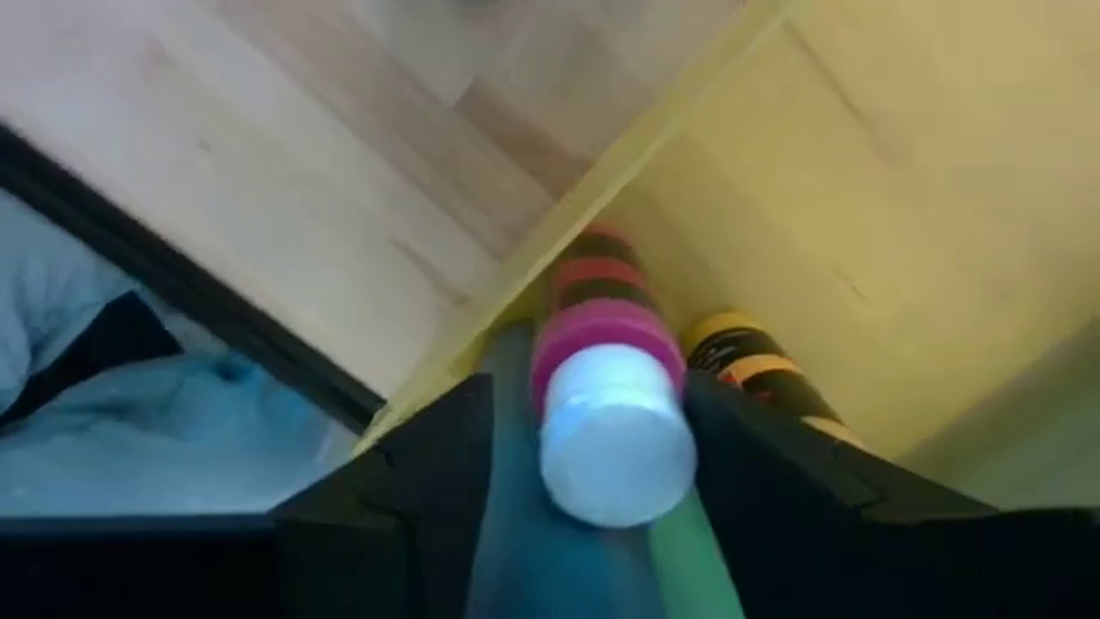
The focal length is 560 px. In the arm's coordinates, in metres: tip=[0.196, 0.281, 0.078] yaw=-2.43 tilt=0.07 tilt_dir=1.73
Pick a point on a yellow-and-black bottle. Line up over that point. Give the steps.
Yellow-and-black bottle: at (757, 368)
Where the gripper would land: (601, 400)
Gap right in the image ~ 0.047 m
Gap up in the image ~ -0.019 m (as if seen from straight overhead; perspective puts the point's pixel above the landing spot)
Image right, in the arm's axes = (cos(yaw), sin(yaw)) = (cos(-2.43), sin(-2.43)) = (-0.757, -0.653)
Image up, in the arm's axes = (-sin(yaw), cos(yaw)) = (0.653, -0.757)
Move = gap right * image right + gap up * image up = 0.047 * (-0.757, -0.653) + (-0.019) * (0.653, -0.757) = (-0.048, -0.016) m
New position = tip + move = (0.196, 0.281) + (-0.048, -0.016) = (0.148, 0.265) m
Distance to move = sqrt((-0.048)**2 + (-0.016)**2) = 0.051 m
Lined up before the move (within 0.02 m)? 0.051 >= 0.02, so no
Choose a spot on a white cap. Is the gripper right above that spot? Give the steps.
White cap: at (605, 404)
Where the gripper would land: (601, 400)
Gap right in the image ~ 0.000 m
Gap up in the image ~ 0.008 m
Image right, in the arm's axes = (cos(yaw), sin(yaw)) = (cos(-2.43), sin(-2.43)) = (-0.757, -0.653)
Image up, in the arm's axes = (-sin(yaw), cos(yaw)) = (0.653, -0.757)
Move = gap right * image right + gap up * image up = 0.000 * (-0.757, -0.653) + 0.008 * (0.653, -0.757) = (0.005, -0.006) m
New position = tip + move = (0.196, 0.281) + (0.005, -0.006) = (0.201, 0.275) m
Distance to move = sqrt(0.005**2 + (-0.006)**2) = 0.008 m
Lined up (within 0.02 m)? 0.008 < 0.02, so yes
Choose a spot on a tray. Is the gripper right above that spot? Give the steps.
Tray: at (894, 207)
Where the gripper would land: (601, 400)
Gap right in the image ~ 0.099 m
Gap up in the image ~ 0.017 m
Image right, in the arm's axes = (cos(yaw), sin(yaw)) = (cos(-2.43), sin(-2.43)) = (-0.757, -0.653)
Image up, in the arm's axes = (-sin(yaw), cos(yaw)) = (0.653, -0.757)
Move = gap right * image right + gap up * image up = 0.099 * (-0.757, -0.653) + 0.017 * (0.653, -0.757) = (-0.064, -0.078) m
New position = tip + move = (0.196, 0.281) + (-0.064, -0.078) = (0.132, 0.203) m
Distance to move = sqrt((-0.064)**2 + (-0.078)**2) = 0.101 m
Lined up (within 0.02 m)? 0.101 >= 0.02, so no
